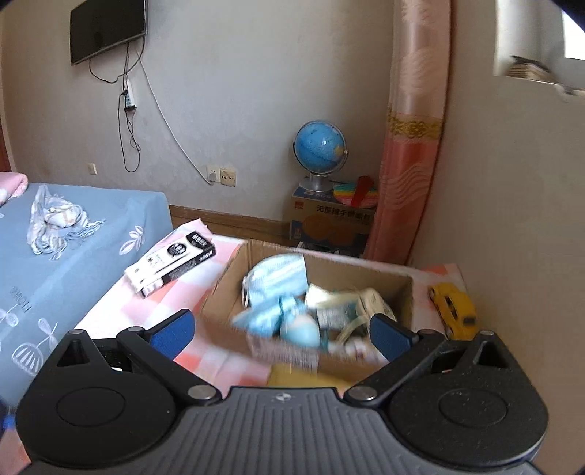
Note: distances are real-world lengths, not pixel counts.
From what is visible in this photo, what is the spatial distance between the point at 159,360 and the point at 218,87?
4.318ft

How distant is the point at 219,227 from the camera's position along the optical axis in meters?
1.51

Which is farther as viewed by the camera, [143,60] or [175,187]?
[175,187]

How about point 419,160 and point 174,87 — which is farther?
point 174,87

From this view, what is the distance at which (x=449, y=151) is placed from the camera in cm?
56.3

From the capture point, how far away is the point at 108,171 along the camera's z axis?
155.6cm

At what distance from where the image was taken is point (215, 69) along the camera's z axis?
3.376 ft

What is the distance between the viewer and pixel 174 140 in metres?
1.31

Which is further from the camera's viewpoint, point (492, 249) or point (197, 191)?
point (197, 191)

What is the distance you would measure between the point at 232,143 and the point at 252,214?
1.305ft

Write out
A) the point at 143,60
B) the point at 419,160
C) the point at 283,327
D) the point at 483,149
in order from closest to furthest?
the point at 283,327 < the point at 483,149 < the point at 419,160 < the point at 143,60

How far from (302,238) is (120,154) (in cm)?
129.4

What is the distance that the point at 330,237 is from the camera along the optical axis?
110.0 centimetres

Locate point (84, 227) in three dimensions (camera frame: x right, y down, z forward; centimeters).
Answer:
(-61.6, -7.2, 67.8)

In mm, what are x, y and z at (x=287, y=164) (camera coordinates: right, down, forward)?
(16, -400, 1231)

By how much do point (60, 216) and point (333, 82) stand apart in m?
1.13

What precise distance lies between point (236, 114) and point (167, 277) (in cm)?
100.3

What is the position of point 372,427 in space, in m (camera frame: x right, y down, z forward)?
(0.019, 0.037, 0.046)

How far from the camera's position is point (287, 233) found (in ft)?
4.71

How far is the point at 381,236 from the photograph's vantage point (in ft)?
2.75

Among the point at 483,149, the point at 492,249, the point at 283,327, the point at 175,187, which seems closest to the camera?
the point at 283,327

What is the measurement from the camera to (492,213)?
339 mm

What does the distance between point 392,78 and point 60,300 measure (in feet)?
3.67
